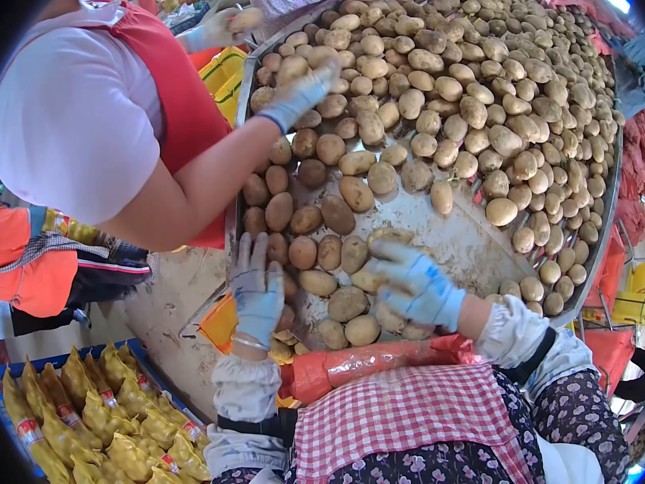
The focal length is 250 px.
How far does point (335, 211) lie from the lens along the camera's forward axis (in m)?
0.416

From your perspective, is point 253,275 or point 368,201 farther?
point 368,201

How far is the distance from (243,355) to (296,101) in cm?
36.9

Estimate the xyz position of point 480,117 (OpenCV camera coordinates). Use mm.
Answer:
(288, -235, 347)

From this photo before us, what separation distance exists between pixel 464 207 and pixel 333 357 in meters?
0.374

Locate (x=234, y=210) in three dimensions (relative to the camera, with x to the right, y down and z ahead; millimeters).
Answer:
(-164, -59, 438)

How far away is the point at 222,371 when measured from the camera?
302 millimetres

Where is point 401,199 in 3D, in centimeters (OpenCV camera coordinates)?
(14.9, -8.2, 44.9)

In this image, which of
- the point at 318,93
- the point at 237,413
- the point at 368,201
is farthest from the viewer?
the point at 368,201

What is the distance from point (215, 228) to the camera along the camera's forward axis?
0.517m

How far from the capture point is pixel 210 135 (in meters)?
0.357

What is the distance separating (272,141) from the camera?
0.317 m

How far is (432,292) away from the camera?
28.9cm

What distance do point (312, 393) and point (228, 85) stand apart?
79.8 cm

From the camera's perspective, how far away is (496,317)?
25.1cm

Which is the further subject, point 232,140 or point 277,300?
point 277,300

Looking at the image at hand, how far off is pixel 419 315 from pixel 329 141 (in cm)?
33.0

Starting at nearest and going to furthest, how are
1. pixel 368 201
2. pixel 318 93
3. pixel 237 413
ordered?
pixel 237 413 → pixel 318 93 → pixel 368 201

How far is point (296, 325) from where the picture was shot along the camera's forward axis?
462 mm

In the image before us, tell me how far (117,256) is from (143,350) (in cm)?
65.7

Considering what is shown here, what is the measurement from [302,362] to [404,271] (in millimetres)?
234

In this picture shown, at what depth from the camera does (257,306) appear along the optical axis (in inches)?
13.50
